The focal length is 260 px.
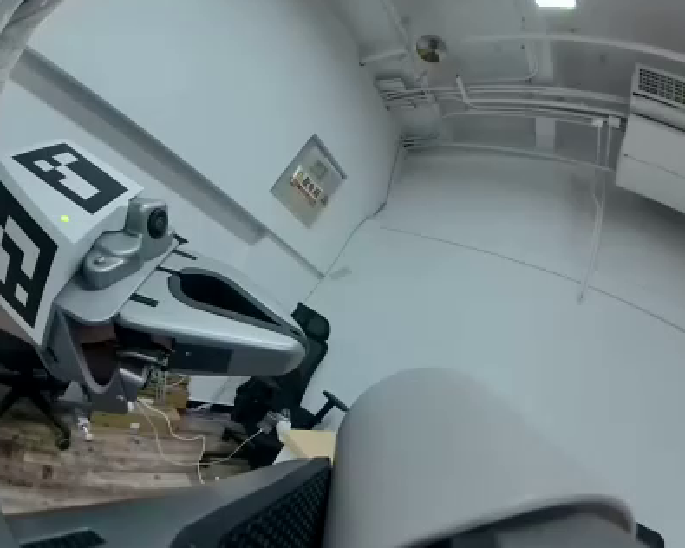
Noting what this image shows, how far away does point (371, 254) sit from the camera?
231.8 cm

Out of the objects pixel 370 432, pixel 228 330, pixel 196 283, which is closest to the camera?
pixel 370 432

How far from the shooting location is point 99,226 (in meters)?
0.112

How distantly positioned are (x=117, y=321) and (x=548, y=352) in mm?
1843

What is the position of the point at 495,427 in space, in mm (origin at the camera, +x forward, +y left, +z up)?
(73, -54, -51)

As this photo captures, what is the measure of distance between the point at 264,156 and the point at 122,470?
205.6cm

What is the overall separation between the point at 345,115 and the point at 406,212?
3.221 ft

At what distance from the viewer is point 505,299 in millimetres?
1597

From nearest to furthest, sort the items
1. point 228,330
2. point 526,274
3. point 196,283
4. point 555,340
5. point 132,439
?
point 228,330 < point 196,283 < point 132,439 < point 555,340 < point 526,274

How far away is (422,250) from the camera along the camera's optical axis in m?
2.104

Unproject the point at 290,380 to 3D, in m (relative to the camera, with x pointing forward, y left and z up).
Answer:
(1.607, 0.348, -0.700)

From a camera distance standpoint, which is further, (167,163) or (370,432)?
(167,163)

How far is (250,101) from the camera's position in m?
1.599

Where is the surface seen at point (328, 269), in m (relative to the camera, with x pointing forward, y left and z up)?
(2.399, 0.126, 0.042)

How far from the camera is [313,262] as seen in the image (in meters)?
2.261

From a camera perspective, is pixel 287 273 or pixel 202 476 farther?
pixel 287 273

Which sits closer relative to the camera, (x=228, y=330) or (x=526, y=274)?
(x=228, y=330)

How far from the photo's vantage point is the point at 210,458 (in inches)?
49.62

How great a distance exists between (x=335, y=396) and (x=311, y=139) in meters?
1.944

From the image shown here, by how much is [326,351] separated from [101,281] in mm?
1960

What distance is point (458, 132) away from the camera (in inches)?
92.03

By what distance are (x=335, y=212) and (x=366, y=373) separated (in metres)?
1.372

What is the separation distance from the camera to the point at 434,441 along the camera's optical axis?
74 millimetres
